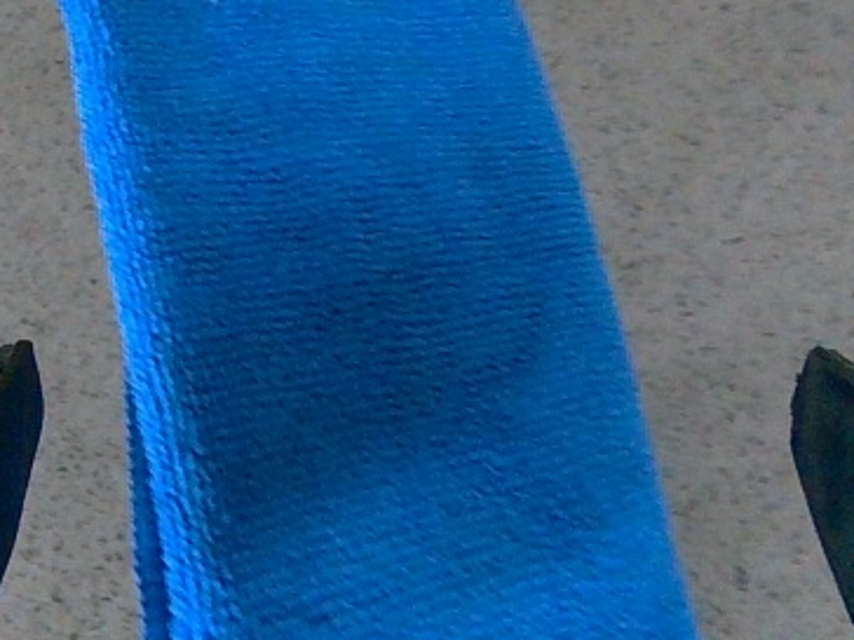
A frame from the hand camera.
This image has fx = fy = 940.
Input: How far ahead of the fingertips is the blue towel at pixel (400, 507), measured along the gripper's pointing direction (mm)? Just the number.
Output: 25
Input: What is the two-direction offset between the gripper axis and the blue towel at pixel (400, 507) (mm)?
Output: right 3 / down 48
